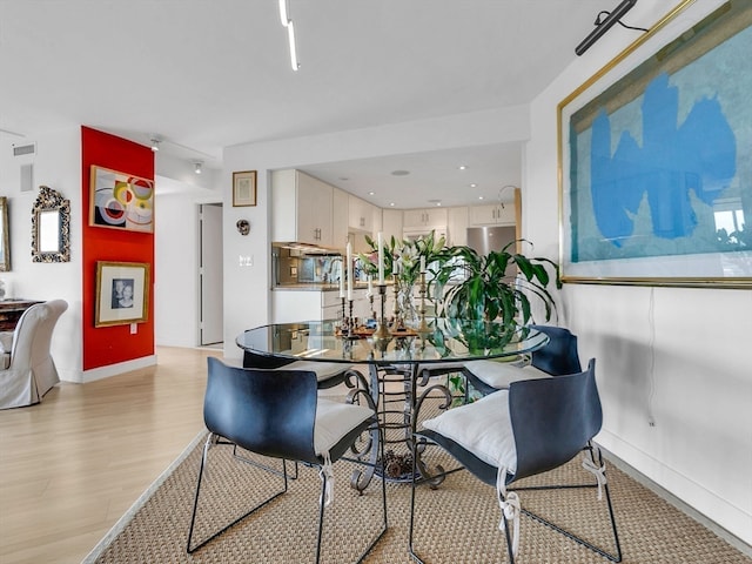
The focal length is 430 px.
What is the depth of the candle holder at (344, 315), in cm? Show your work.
Opposite edges: (345, 296), (345, 337)
Actual size ≈ 21.7 cm
Apparent size = 337 - 296 = 41 px
Distance from the camera = focal length · actual size / apparent size = 430 · 21.7 / 41 = 227.6 cm
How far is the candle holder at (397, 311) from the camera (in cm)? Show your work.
Opposite edges: (397, 274), (395, 332)
Actual size ≈ 32.3 cm
Apparent size = √((397 - 395)² + (332 - 274)²) = 58 px
Distance from the camera = focal length · actual size / apparent size = 430 · 32.3 / 58 = 239.5 cm
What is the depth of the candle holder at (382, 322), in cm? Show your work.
Opposite edges: (382, 283), (382, 343)
Actual size ≈ 30.4 cm
Apparent size = 343 - 283 = 60 px
Distance from the camera = focal length · actual size / apparent size = 430 · 30.4 / 60 = 217.9 cm
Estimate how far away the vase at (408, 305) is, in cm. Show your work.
Opposite edges: (404, 282), (405, 328)
Actual size ≈ 26.0 cm
Apparent size = √((405 - 404)² + (328 - 282)²) = 46 px
Distance from the camera = focal length · actual size / apparent size = 430 · 26.0 / 46 = 243.0 cm
